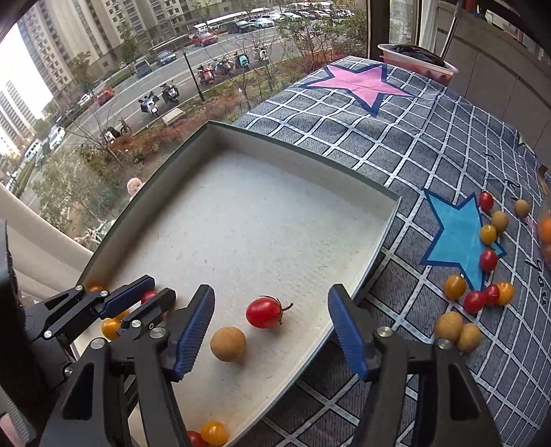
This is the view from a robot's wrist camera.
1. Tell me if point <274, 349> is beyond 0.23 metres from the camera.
No.
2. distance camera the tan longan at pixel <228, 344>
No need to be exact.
0.12 metres.
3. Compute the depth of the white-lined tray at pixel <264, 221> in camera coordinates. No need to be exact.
0.19 metres.
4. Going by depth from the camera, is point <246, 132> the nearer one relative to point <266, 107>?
Yes.
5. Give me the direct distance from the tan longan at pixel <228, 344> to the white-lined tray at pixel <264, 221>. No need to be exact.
0.10 metres.
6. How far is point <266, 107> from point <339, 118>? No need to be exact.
0.12 metres.
